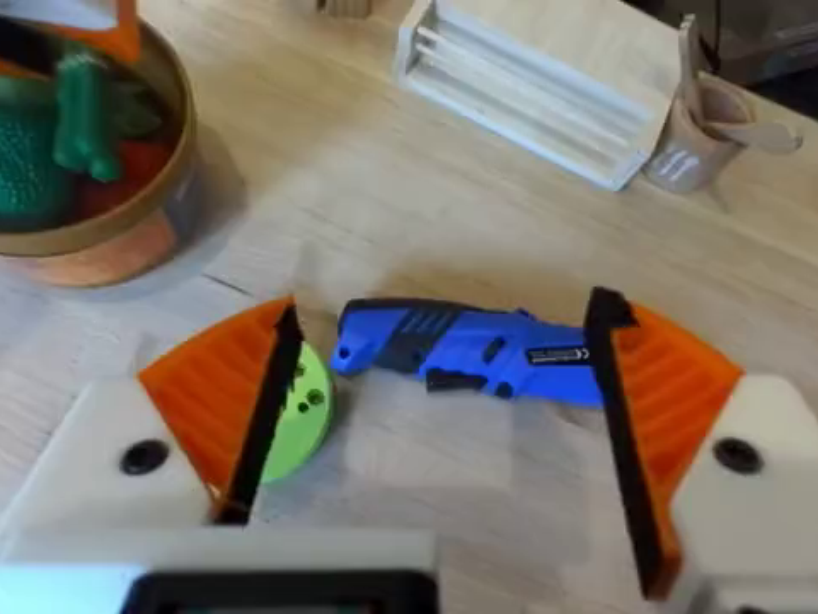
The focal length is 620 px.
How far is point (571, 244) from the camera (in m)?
0.440
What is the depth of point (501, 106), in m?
0.460
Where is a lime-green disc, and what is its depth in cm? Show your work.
Location: (307, 410)
Opposite edges: (287, 475), (323, 361)
Apparent size = sqrt((323 - 287)^2 + (475 - 361)^2) = 120 px
Real size ≈ 6.5 cm
Depth = focal length * real size / apparent size = 620 * 6.5 / 120 = 33.6 cm
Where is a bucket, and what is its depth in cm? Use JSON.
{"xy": [91, 253], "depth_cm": 30.3}
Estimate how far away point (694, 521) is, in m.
0.105
